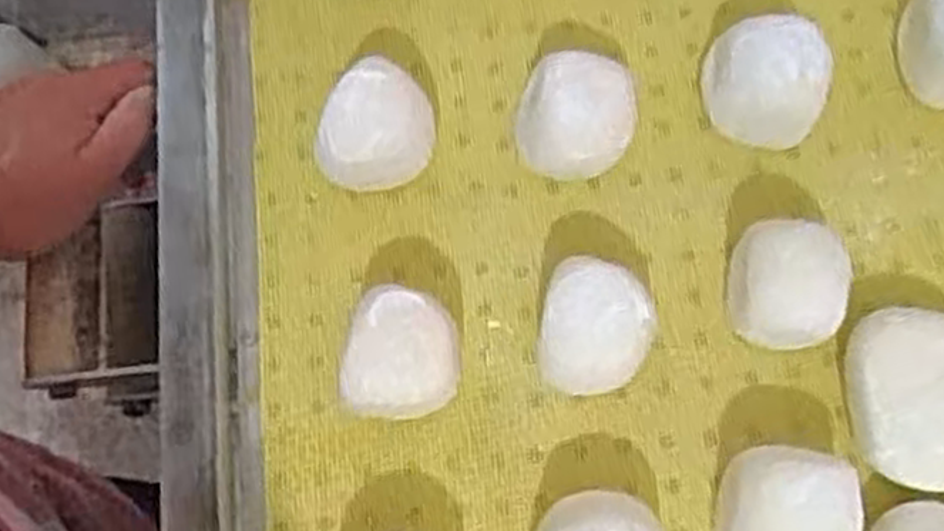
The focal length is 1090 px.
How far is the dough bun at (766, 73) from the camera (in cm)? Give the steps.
Edge pixels: (770, 13), (771, 150)
Actual size ≈ 6.5 cm
Size in the image = sqrt((771 - 770)^2 + (150 - 13)^2) = 137 px
Depth = focal length * actual size / size in the image = 1090 * 6.5 / 137 = 51.7 cm
